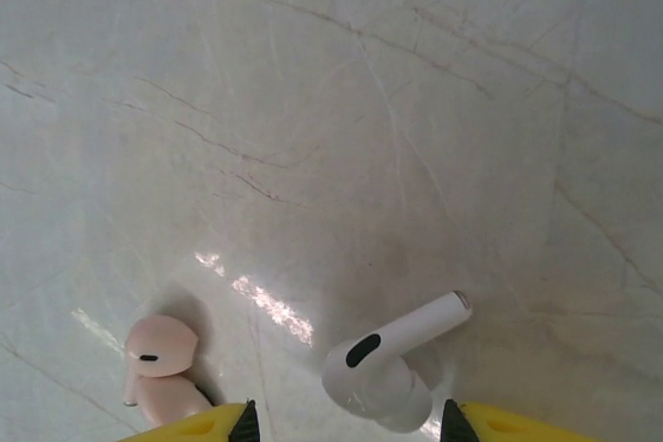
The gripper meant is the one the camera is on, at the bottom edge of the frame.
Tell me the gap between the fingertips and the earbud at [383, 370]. 14 mm
